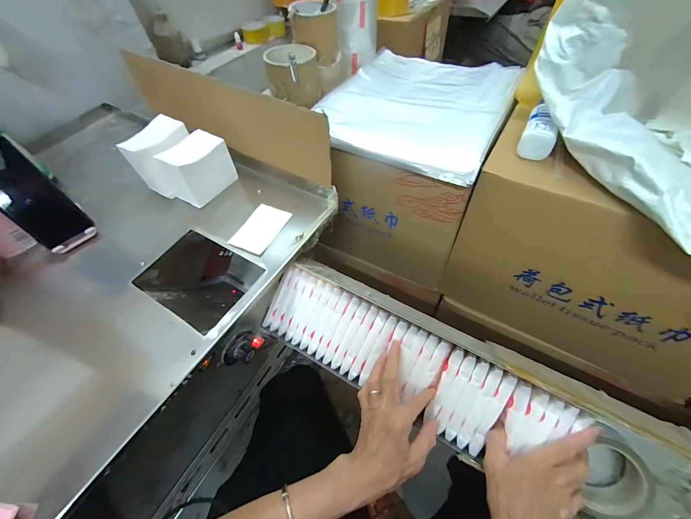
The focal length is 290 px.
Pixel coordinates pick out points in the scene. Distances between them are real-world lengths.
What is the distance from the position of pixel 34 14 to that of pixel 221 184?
0.530 m

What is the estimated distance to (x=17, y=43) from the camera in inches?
23.17

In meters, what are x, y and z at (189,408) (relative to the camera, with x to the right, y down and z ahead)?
(-0.498, 0.474, 0.935)

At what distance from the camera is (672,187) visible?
33.6 cm

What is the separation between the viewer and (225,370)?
3.247 ft

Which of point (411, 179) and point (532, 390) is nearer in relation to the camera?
point (532, 390)

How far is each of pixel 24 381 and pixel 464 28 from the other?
1587mm

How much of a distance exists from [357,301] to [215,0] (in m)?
1.175

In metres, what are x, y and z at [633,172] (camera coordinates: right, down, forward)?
(0.349, -0.106, 0.355)

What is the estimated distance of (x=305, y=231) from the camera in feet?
1.628

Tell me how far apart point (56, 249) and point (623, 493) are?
88.8 cm

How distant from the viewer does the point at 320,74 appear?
622 mm

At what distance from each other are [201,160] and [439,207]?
429 mm

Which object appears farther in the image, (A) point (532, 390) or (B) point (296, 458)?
(B) point (296, 458)

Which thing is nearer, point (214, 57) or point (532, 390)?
point (532, 390)

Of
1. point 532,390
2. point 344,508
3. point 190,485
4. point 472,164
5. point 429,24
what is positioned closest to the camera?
point 344,508

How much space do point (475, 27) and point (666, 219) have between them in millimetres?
1126

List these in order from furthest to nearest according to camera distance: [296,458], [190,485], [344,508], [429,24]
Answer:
[429,24]
[190,485]
[296,458]
[344,508]

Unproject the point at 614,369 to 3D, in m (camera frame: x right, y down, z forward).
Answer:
(0.590, 0.240, 0.642)

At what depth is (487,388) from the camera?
1.246 feet

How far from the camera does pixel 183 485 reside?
2.696 ft

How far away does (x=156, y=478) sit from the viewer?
86.3cm

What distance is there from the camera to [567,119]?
1.295 feet
